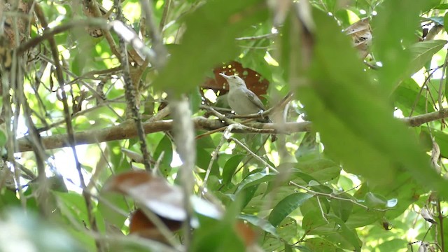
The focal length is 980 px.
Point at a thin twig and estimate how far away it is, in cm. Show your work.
Position in the image: (215, 157)
Edge pixels: (199, 194), (231, 124)
Apparent span = sqrt((231 - 199)**2 + (194 - 124)**2) = 77 px
True span ~ 11.6 cm
Depth = focal length * true span / apparent span = 980 * 11.6 / 77 = 147.6 cm
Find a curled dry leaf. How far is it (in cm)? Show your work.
Position in the image: (157, 194)
Edge pixels: (110, 179), (219, 217)
Apparent span = sqrt((219 - 110)**2 + (217 - 179)**2) = 115 px
True span ~ 10.7 cm
Depth = focal length * true span / apparent span = 980 * 10.7 / 115 = 91.2 cm
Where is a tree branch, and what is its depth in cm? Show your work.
Position in the image: (152, 127)
Edge pixels: (17, 140), (309, 123)
Apparent span = sqrt((309 - 17)**2 + (140 - 123)**2) = 292 px
True span ~ 51.3 cm
Depth = focal length * true span / apparent span = 980 * 51.3 / 292 = 172.2 cm
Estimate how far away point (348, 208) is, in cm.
160.2
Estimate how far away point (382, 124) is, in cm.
91.5
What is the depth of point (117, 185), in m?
0.902
